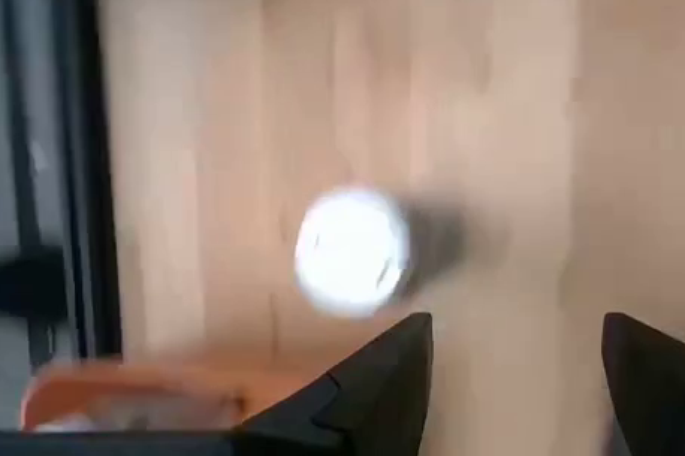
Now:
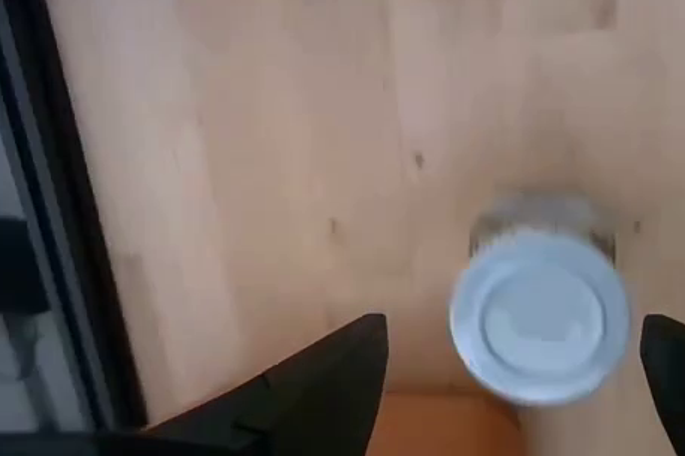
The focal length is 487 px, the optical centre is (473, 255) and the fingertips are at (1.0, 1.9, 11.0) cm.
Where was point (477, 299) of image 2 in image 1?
[313, 229]
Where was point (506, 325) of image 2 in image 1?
[321, 250]
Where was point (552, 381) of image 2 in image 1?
[352, 296]
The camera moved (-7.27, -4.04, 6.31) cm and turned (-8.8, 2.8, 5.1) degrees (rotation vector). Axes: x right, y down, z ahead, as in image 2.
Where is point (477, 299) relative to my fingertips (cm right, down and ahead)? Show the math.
In image 1: (313, 229)
Lens distortion: small
With the camera's turn undone = (313, 229) rotated by (8.8, -2.8, -5.1) degrees = (278, 168)
Disparity in x = 278 - 477 = -199 px
Pixels from centre = 278 - 473 = -195 px
Depth = (focal length · move right - pixels from centre · move ahead) / disparity = (487 · (-7.27) - (-195) · 6.31) / (-199) = (-3540.49 - (-1230.45)) / (-199) = -2310.04 / (-199) = 11.6 cm
Right of the camera = (x - centre x) · depth / focal length = (477 - 473) · 11.6 / 487 = 0.1 cm
Down from the camera = (y - centre y) · depth / focal length = (299 - 255) · 11.6 / 487 = 1.0 cm
Offset = (right, down, depth) - fingertips = (0.1, 1.0, 11.6) - (1.0, 1.9, 11.0) = (-0.9, -0.9, 0.6) cm
Is that point where the fingertips would close? maybe
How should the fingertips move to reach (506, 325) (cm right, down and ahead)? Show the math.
In image 1: (321, 250)
Lens distortion: small
With the camera's turn undone = (321, 250) rotated by (8.8, -2.8, -5.1) degrees = (289, 189)
Disparity in x = 289 - 506 = -217 px
Pixels from centre = 289 - 473 = -184 px
Depth = (focal length · move right - pixels from centre · move ahead) / disparity = (487 · (-7.27) - (-184) · 6.31) / (-217) = (-3540.49 - (-1161.04)) / (-217) = -2379.45 / (-217) = 11.0 cm
Right of the camera = (x - centre x) · depth / focal length = (506 - 473) · 11.0 / 487 = 0.7 cm
Down from the camera = (y - centre y) · depth / focal length = (325 - 255) · 11.0 / 487 = 1.6 cm
Offset = (right, down, depth) - fingertips = (0.7, 1.6, 11.0) - (1.0, 1.9, 11.0) = (-0.3, -0.3, 0.0) cm
Is that point where the fingertips would close? yes
